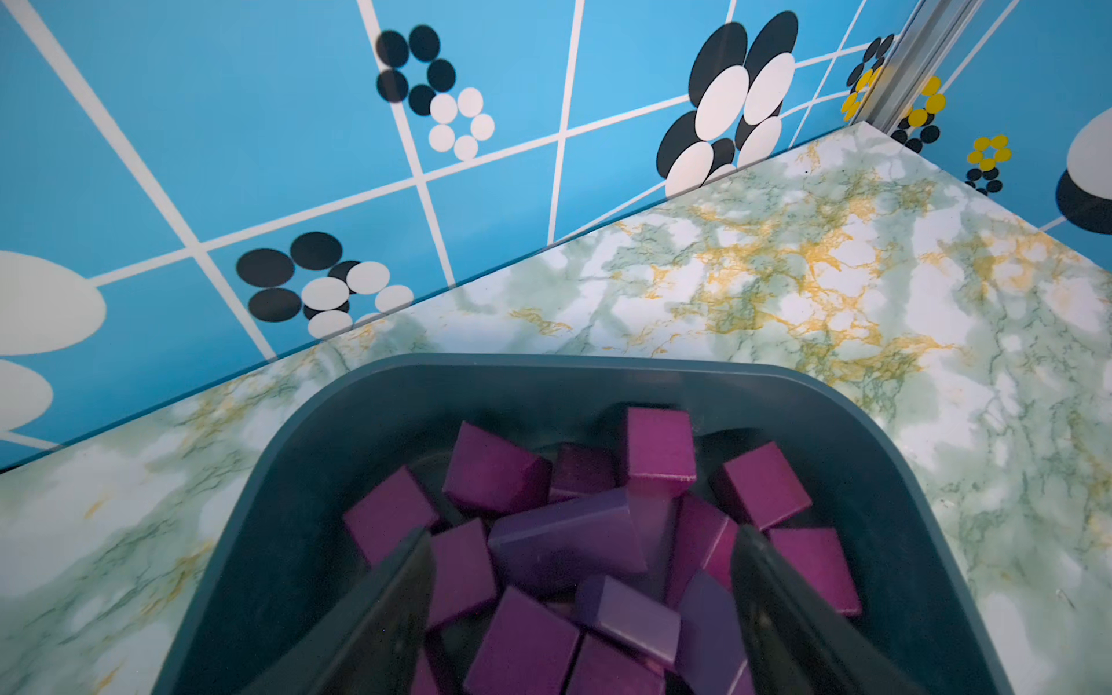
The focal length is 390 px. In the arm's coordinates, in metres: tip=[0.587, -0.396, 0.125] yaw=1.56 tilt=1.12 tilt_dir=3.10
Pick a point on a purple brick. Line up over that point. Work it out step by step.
Purple brick: at (565, 541)
Where the gripper would land: (563, 584)
Offset right in the image ≈ 0.001 m
Offset up in the image ≈ 0.013 m
Image right, in the arm's axes = (cos(yaw), sin(yaw)) = (cos(1.56), sin(1.56)) = (0.011, 1.000)
Image up, in the arm's axes = (-sin(yaw), cos(yaw)) = (-1.000, 0.011)
Move = offset right · image right + offset up · image up = 0.001 · (0.011, 1.000) + 0.013 · (-1.000, 0.011) = (-0.013, 0.001) m
Target = tip + move = (0.587, -0.396) + (-0.013, 0.001) = (0.574, -0.395) m
Length of the move = √((-0.013)² + 0.001²) = 0.013 m
Lined up already (within 0.02 m)? 0.013 < 0.02, so yes
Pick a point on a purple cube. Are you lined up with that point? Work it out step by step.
Purple cube: at (496, 481)
Where the gripper would land: (563, 584)
Offset right in the image ≈ -0.030 m
Offset up in the image ≈ 0.036 m
Image right, in the arm's axes = (cos(yaw), sin(yaw)) = (cos(1.56), sin(1.56)) = (0.011, 1.000)
Image up, in the arm's axes = (-sin(yaw), cos(yaw)) = (-1.000, 0.011)
Move = offset right · image right + offset up · image up = -0.030 · (0.011, 1.000) + 0.036 · (-1.000, 0.011) = (-0.036, -0.030) m
Target = tip + move = (0.587, -0.396) + (-0.036, -0.030) = (0.551, -0.426) m
Length of the move = √((-0.036)² + (-0.030)²) = 0.047 m
Lined up (within 0.02 m)? 0.047 ≥ 0.02, so no
